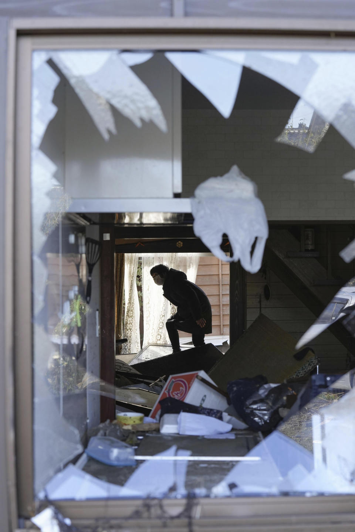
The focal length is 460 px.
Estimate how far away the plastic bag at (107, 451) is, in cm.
218.8
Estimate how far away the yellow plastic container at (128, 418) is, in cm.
268.6
